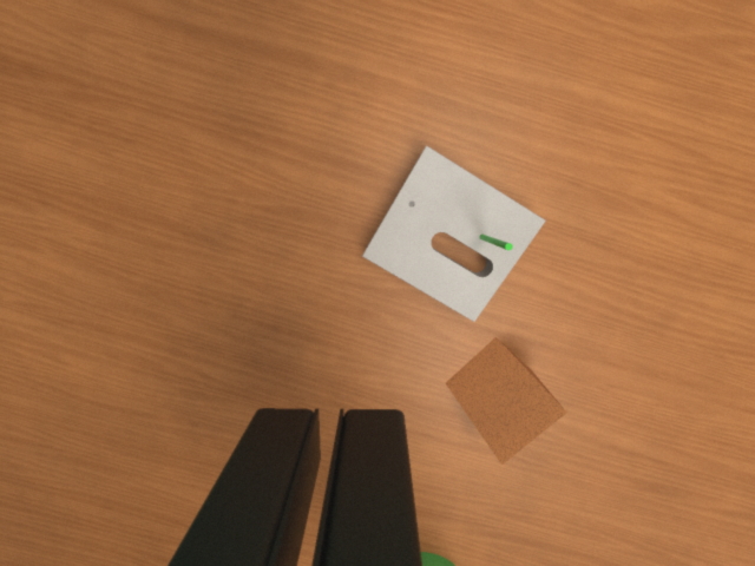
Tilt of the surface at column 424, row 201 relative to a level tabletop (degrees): 0
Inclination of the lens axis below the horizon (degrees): 76
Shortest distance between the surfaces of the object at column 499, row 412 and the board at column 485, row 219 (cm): 3.0
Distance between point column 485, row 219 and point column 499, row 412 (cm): 14.5
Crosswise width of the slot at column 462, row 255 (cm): 1.5
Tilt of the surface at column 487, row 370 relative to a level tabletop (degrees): 53
